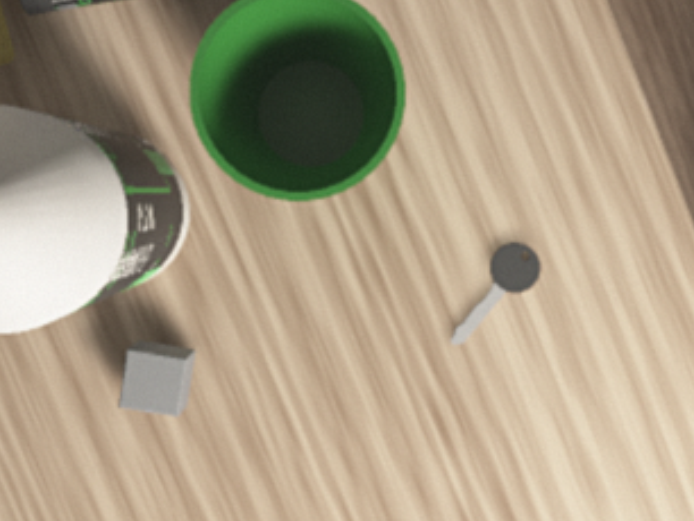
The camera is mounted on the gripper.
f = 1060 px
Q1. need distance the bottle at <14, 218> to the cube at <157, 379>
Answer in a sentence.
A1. The distance of the bottle at <14, 218> from the cube at <157, 379> is about 16.7 cm.

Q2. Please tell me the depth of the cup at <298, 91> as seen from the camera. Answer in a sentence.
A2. The z-distance from the camera to the cup at <298, 91> is 44.6 cm.

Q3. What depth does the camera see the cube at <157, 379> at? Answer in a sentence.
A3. As far as I can tell, the cube at <157, 379> is 43.5 cm from the camera.

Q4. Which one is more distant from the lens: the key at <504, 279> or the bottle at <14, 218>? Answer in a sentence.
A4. Given the key at <504, 279> and the bottle at <14, 218>, the farther one from the lens is the key.

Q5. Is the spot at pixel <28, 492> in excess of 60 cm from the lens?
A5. no

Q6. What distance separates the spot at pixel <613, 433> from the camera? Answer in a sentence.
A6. The camera sees the spot at pixel <613, 433> at a depth of 45.9 cm.

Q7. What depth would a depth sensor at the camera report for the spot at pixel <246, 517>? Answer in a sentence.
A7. The spot at pixel <246, 517> is at a depth of 46.3 cm.

